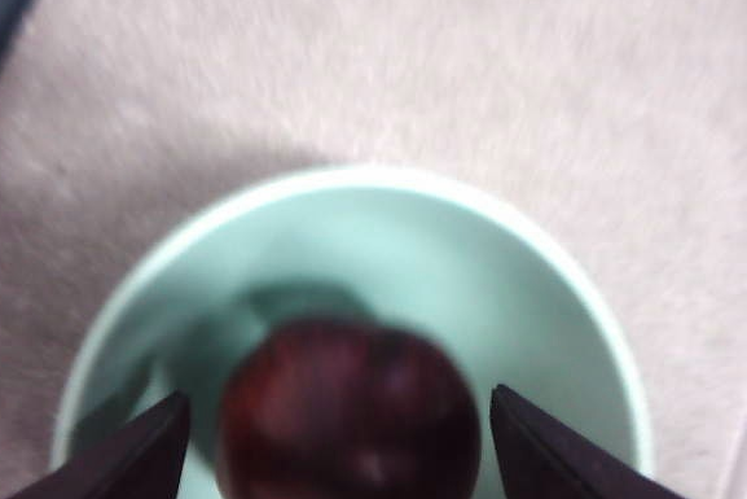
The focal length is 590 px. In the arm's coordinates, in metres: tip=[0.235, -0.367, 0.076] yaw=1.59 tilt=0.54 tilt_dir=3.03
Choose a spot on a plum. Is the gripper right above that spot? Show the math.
Plum: pixel (352, 438)
Where the gripper would land: (347, 405)
Error right in the picture: about 0.001 m
Error up in the picture: about -0.006 m
Picture right, in the arm's axes = (cos(yaw), sin(yaw)) = (cos(1.59), sin(1.59)) = (-0.019, 1.000)
Picture up, in the arm's axes = (-sin(yaw), cos(yaw)) = (-1.000, -0.019)
Move = error right * picture right + error up * picture up = 0.001 * (-0.019, 1.000) + (-0.006) * (-1.000, -0.019) = (0.006, 0.001) m
Target = tip + move = (0.235, -0.367) + (0.006, 0.001) = (0.241, -0.366) m
Length of the move = sqrt(0.006^2 + 0.001^2) = 0.006 m
Lined up (within 0.02 m)? 0.006 < 0.02, so yes
